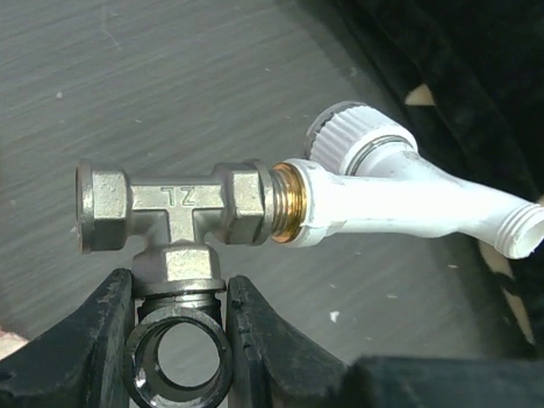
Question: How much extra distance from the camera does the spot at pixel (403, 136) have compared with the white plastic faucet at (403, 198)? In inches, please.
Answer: 1.0 inches.

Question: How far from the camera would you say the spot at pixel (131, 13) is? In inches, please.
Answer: 19.7 inches.

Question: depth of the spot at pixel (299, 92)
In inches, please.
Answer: 21.3 inches.

